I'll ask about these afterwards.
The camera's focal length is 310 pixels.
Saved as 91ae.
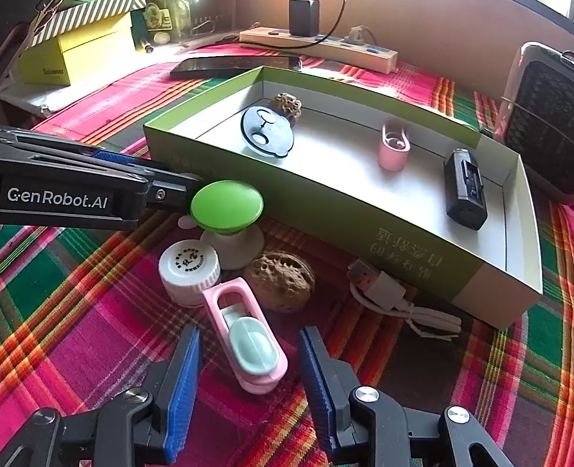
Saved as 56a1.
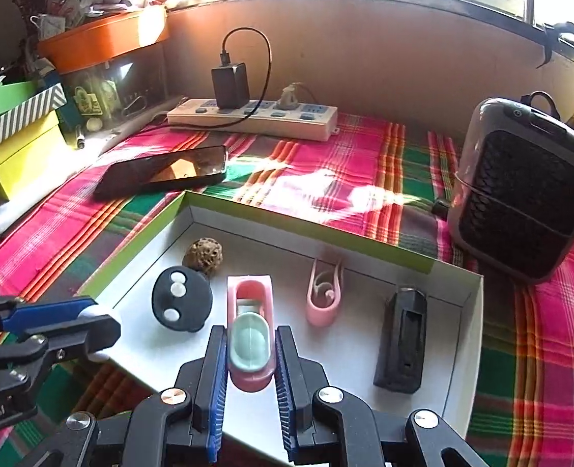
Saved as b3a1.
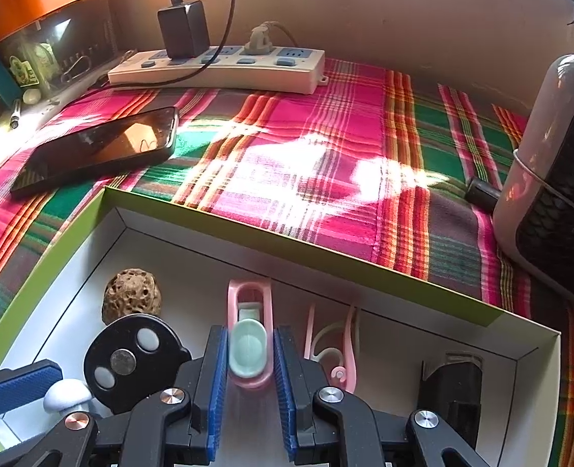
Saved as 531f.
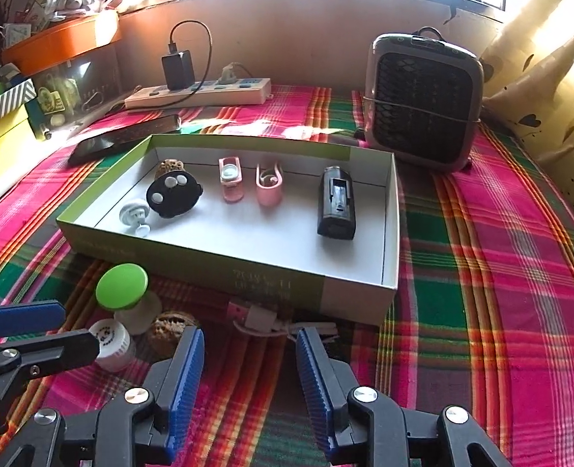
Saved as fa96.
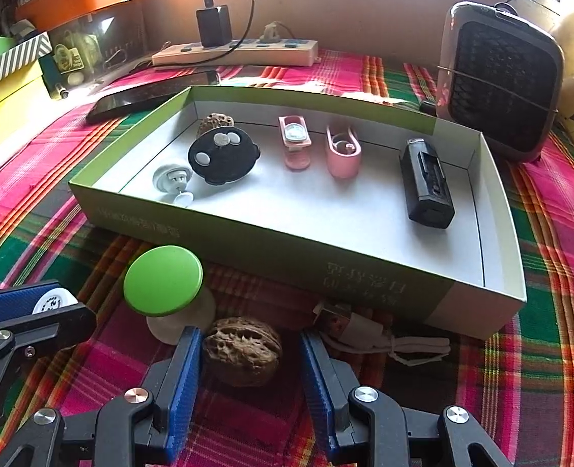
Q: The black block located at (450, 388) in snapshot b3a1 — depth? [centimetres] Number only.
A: 9.8
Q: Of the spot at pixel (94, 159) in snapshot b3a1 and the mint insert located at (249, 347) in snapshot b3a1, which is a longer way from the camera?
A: spot at pixel (94, 159) in snapshot b3a1
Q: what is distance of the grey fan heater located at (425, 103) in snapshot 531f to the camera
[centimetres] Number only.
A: 25.8
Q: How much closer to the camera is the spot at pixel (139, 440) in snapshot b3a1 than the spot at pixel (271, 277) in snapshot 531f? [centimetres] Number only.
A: 11.2
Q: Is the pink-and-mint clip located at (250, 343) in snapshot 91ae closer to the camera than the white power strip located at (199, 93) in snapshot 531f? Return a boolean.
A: true
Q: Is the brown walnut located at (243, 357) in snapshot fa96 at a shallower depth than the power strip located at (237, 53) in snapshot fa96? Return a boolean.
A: true
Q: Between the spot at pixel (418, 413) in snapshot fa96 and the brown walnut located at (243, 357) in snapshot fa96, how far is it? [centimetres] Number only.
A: 6.0
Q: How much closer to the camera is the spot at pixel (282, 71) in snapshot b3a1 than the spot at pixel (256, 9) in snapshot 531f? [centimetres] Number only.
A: 21.5
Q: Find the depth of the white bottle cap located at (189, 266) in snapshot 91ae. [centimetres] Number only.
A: 13.2
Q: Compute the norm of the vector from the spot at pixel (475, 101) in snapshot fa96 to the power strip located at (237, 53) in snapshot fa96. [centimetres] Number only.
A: 32.1
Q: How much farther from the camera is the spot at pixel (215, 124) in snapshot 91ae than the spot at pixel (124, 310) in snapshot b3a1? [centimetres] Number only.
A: 12.6
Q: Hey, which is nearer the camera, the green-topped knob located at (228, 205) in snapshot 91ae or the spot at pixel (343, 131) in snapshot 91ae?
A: green-topped knob located at (228, 205) in snapshot 91ae
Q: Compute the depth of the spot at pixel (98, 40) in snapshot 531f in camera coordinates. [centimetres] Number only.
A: 45.7
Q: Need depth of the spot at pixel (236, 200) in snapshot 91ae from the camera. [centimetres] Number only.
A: 14.0
